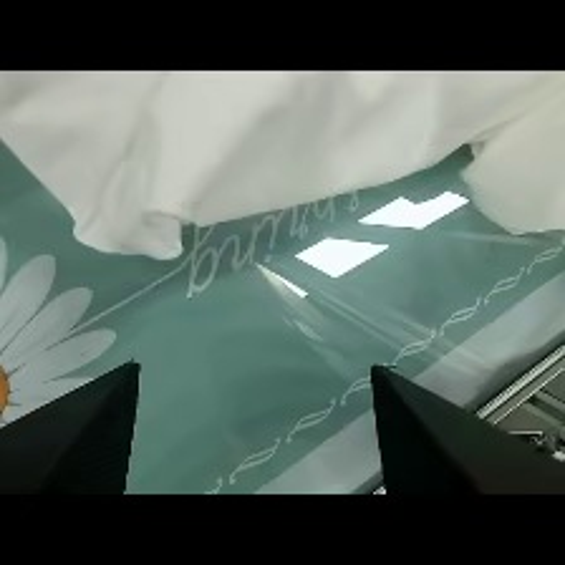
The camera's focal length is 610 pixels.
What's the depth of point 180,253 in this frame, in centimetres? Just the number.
24.8
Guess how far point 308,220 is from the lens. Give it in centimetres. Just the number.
27.4
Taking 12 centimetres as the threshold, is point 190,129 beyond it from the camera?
Yes
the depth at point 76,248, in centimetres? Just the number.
22.7
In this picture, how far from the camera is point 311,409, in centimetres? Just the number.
31.2
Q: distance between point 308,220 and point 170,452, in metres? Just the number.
0.123
